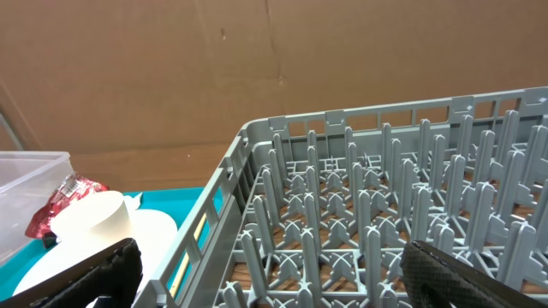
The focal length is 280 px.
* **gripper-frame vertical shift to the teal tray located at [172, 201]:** 200 mm down
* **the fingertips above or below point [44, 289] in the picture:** above
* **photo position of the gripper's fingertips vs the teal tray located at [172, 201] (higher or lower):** lower
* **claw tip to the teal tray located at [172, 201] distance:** 415 mm
